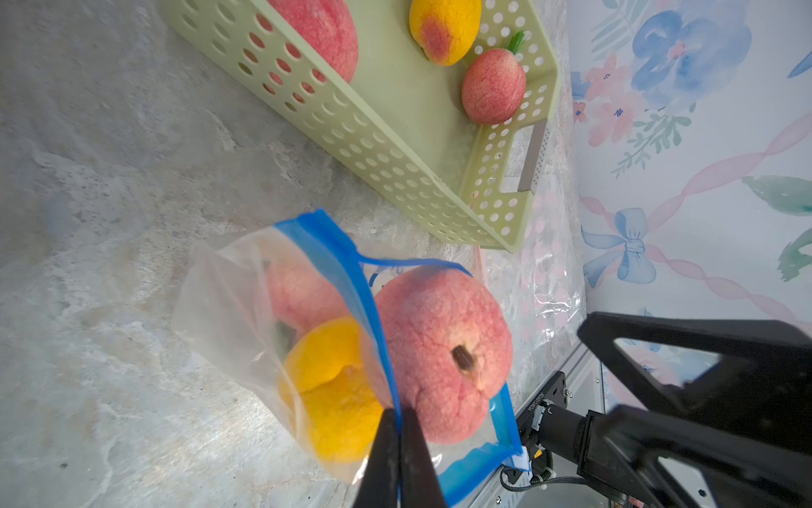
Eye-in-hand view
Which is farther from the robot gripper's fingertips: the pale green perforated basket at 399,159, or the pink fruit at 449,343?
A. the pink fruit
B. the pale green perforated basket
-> B
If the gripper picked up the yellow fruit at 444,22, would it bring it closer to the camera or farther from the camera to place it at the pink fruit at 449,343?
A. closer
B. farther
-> A
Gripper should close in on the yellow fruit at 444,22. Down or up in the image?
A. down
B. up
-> B
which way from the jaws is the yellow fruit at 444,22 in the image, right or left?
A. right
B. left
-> A
